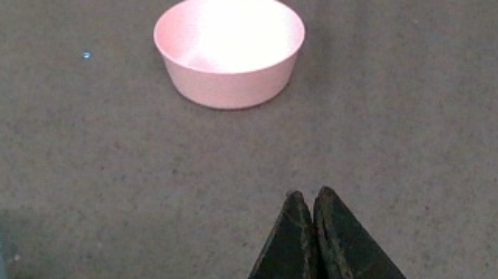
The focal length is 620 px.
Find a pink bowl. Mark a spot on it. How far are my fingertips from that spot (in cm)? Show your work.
Where the fingertips would meet: pixel (308, 206), depth ≈ 10.0 cm
Pink bowl: pixel (230, 45), depth ≈ 54.9 cm
Forward = object depth - fingertip depth = 54.9 - 10.0 = 44.9 cm
Right of the fingertips ≈ -3.4 cm
Down from the fingertips ≈ -4.2 cm
Distance = sqrt(forward^2 + right^2 + down^2) = sqrt(44.9^2 + (-3.4)^2 + (-4.2)^2) = 45.2 cm
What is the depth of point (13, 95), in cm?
49.8
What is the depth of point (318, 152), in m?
0.441
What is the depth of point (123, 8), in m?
0.617
